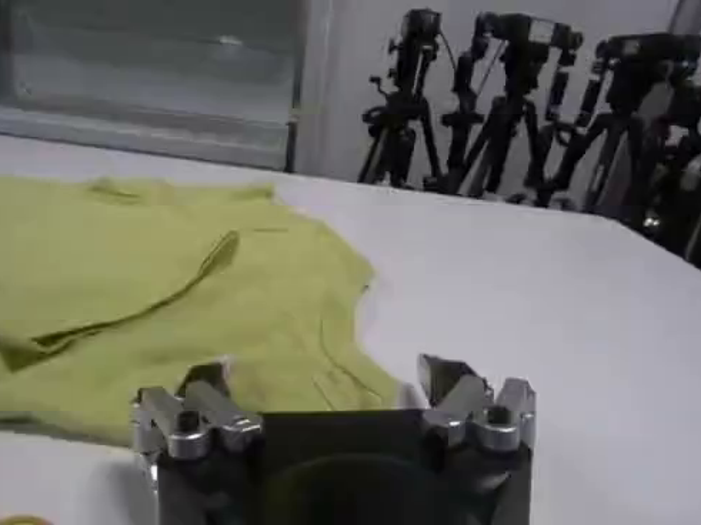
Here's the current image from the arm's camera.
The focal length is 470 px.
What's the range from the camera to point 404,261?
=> ~395 mm
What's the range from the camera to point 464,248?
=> ~451 mm
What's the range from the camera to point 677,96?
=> ~1047 mm
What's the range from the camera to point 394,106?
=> ~1135 mm
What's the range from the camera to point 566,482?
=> ~201 mm
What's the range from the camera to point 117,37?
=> ~1313 mm
